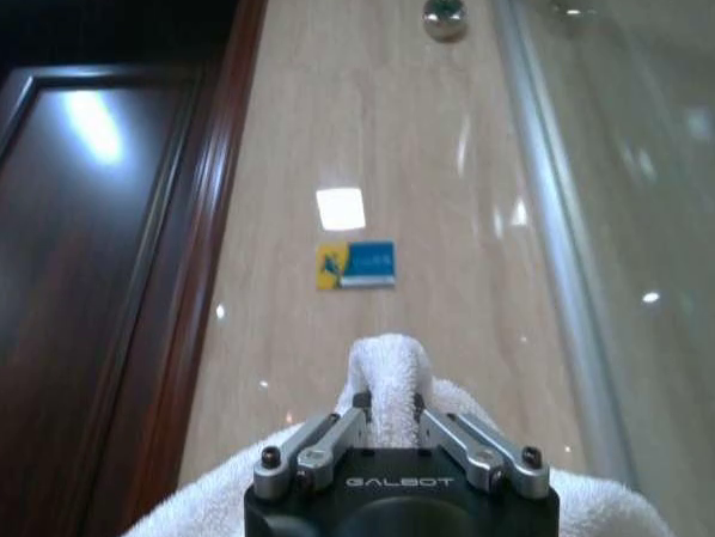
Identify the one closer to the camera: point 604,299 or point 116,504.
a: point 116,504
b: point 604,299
b

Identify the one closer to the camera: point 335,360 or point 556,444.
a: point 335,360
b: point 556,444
b

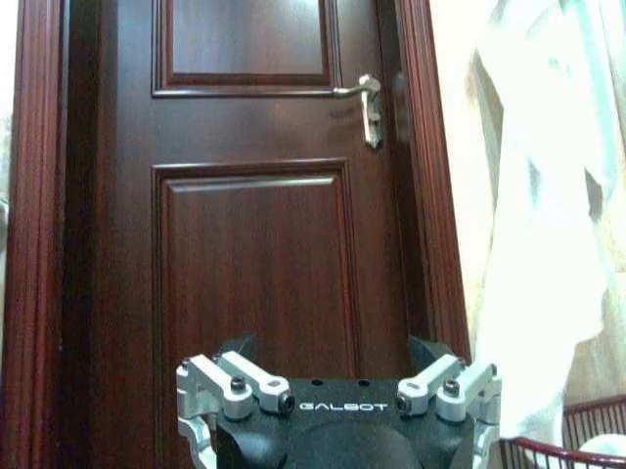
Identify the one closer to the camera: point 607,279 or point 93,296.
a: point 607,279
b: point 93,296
b

